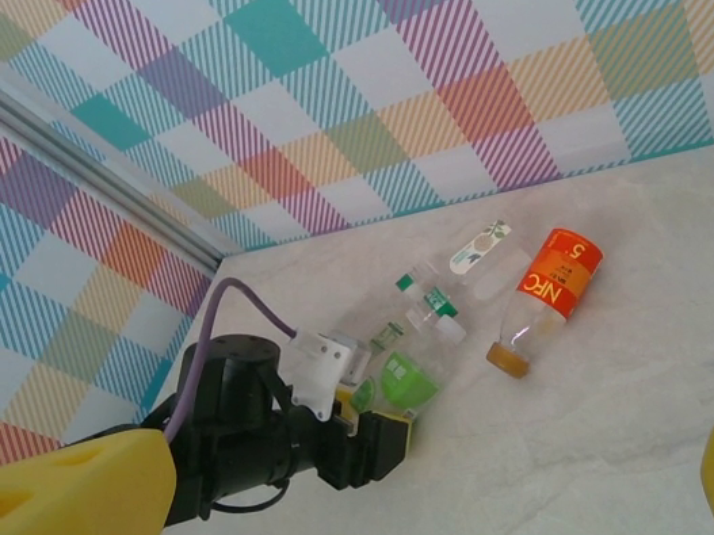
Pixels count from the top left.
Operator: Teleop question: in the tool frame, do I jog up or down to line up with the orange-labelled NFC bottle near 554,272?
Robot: down
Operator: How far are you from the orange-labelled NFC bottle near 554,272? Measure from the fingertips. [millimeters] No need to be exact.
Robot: 433
